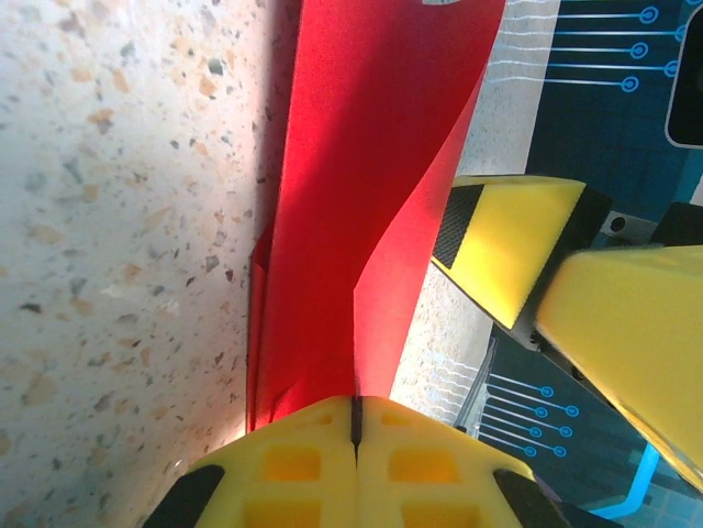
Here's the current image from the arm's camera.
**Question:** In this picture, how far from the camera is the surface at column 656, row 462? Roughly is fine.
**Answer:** Estimated at 59 centimetres.

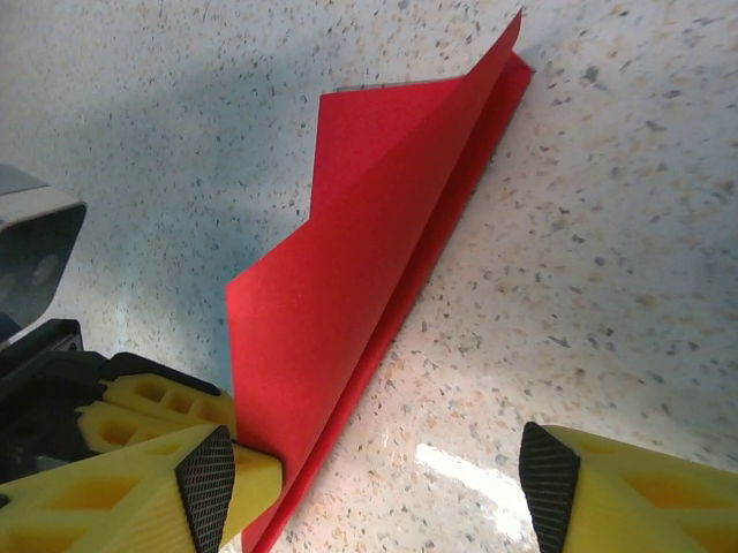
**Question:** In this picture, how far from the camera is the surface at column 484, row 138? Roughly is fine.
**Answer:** Estimated at 13 centimetres.

